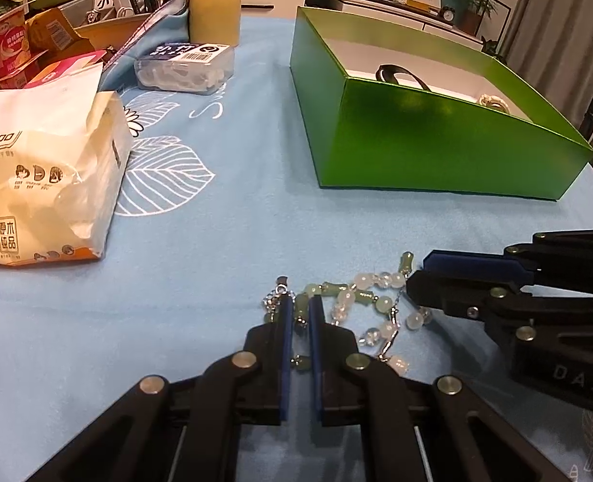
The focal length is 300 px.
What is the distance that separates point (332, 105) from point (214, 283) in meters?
0.11

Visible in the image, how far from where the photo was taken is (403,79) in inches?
12.26

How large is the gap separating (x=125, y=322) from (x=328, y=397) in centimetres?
9.6

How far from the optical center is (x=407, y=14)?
1423 mm

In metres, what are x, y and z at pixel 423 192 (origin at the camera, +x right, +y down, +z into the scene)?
(0.089, -0.033, 0.192)

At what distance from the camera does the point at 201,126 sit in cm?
20.3

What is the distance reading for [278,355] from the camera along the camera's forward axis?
0.09 m

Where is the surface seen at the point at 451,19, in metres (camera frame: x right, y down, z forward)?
(1.183, -1.674, 1.550)

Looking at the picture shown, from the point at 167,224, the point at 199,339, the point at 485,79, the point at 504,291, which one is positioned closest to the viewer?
the point at 504,291

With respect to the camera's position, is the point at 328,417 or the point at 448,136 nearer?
the point at 328,417

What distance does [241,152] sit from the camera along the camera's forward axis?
0.624 ft

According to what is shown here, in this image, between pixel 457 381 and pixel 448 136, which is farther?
pixel 448 136

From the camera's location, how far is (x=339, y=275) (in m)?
0.14

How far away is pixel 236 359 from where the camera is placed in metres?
0.08

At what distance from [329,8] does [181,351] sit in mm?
2066

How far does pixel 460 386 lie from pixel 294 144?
181 millimetres

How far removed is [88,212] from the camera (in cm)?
11.8

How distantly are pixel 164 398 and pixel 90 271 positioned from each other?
0.317 ft

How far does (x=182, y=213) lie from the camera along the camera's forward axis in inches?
6.10

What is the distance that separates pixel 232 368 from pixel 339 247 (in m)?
0.09

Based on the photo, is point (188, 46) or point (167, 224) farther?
point (188, 46)

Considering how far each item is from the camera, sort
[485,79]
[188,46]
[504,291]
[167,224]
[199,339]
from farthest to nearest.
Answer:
[485,79]
[188,46]
[167,224]
[199,339]
[504,291]

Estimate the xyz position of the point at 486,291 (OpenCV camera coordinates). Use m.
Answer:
(0.081, 0.022, 0.107)
